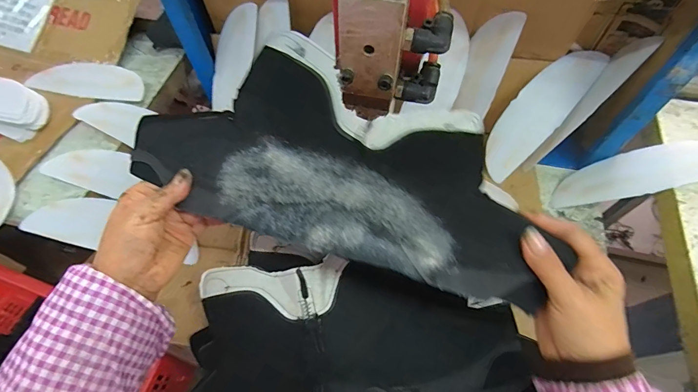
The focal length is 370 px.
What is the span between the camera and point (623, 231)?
4.109 feet

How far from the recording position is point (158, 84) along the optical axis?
62.7 cm

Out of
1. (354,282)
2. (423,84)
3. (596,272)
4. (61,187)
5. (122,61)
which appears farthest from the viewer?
(122,61)

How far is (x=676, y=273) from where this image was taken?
448 mm

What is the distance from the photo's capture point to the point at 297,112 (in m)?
0.35

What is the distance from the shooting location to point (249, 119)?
351mm

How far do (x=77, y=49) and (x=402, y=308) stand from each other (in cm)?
71.9

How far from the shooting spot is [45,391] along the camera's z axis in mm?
266

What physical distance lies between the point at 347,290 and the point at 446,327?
11.6 centimetres

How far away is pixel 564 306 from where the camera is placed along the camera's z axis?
10.73 inches

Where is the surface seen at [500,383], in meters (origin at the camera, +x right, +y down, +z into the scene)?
(0.150, 0.187, 0.363)

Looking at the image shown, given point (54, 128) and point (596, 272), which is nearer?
point (596, 272)

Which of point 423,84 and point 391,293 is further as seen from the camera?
point 391,293

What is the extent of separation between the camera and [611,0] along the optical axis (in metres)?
0.45

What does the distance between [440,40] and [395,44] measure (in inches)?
1.14

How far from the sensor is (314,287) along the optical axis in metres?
0.41

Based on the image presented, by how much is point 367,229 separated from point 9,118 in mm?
592

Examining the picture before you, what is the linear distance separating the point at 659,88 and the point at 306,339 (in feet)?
1.66

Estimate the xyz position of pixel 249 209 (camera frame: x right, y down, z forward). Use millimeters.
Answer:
(-92, 13, 337)

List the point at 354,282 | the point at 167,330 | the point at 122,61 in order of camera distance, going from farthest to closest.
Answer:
the point at 122,61, the point at 354,282, the point at 167,330

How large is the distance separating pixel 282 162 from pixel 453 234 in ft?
0.55

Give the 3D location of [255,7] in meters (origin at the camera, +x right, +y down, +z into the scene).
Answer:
(-0.137, -0.276, 0.536)
